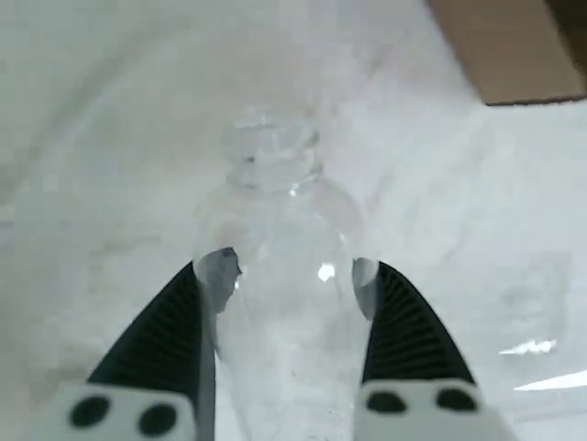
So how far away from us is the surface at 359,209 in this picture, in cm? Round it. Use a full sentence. The camera is separated from the surface at 359,209 by 17 cm.
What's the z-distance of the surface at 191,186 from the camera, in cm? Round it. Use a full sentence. In camera coordinates, the surface at 191,186 has a depth of 16 cm.
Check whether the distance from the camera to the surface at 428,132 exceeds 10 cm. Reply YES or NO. YES
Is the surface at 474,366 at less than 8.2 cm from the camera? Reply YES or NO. NO
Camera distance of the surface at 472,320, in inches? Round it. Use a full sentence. Looking through the camera, the surface at 472,320 is about 7 in away.
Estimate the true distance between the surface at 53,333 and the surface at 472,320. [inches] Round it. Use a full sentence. Measured in 3D, the distance from the surface at 53,333 to the surface at 472,320 is 7 in.
